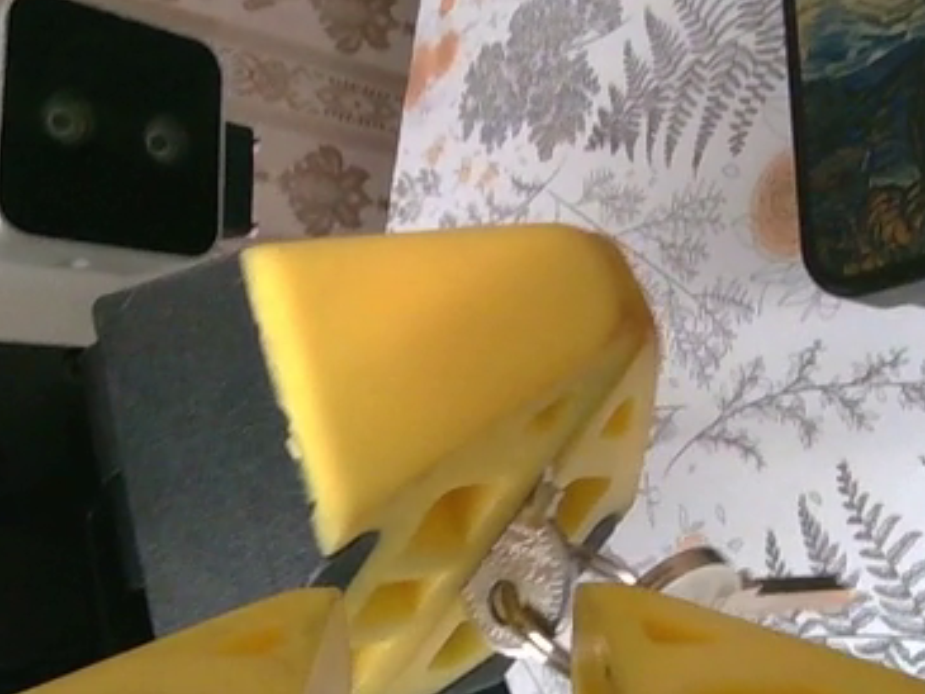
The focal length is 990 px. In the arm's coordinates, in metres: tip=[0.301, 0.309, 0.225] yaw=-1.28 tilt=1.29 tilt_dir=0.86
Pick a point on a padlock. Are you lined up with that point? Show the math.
Padlock: at (518, 604)
Going straight down, the gripper lands: right of the picture
Offset right in the picture ≈ -0.014 m
Offset up in the picture ≈ 0.005 m
Picture right, in the arm's axes = (cos(yaw), sin(yaw)) = (cos(-1.28), sin(-1.28)) = (0.287, -0.958)
Picture up, in the arm's axes = (-sin(yaw), cos(yaw)) = (0.958, 0.287)
Move = offset right × picture right + offset up × picture up = -0.014 × (0.287, -0.958) + 0.005 × (0.958, 0.287) = (0.001, 0.015) m
Target = tip + move = (0.301, 0.309) + (0.001, 0.015) = (0.302, 0.324) m
Length of the move = √(0.001² + 0.015²) = 0.015 m
Lined up (within 0.02 m)? 0.015 < 0.02, so yes
